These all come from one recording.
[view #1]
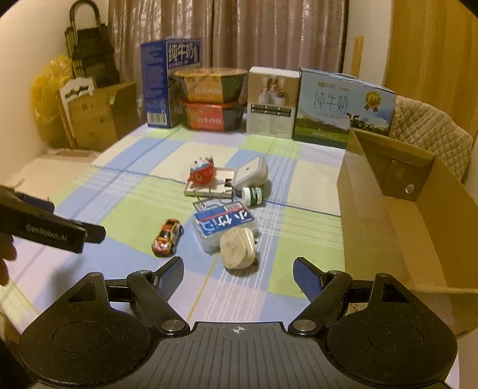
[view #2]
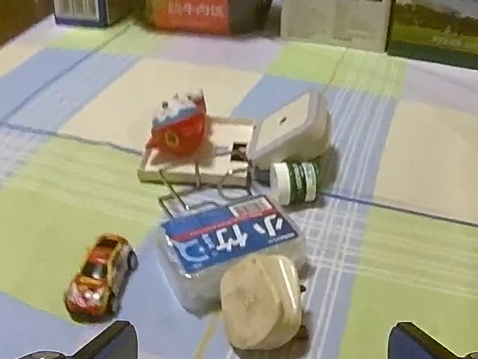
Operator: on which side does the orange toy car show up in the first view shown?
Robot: left
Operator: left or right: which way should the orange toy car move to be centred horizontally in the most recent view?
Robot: right
